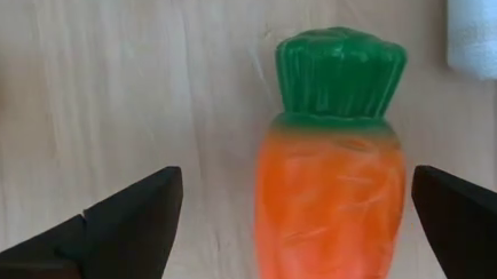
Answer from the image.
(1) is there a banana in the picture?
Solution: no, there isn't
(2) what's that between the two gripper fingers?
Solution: a toy carrot
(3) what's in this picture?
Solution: a toy carrot with a green top lies on a pale wood-look surface between two dark gripper fingers, with part of a whitish object at the upper right edge.
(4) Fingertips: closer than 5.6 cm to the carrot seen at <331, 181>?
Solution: Yes
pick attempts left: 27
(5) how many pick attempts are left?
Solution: 27 pick attempts
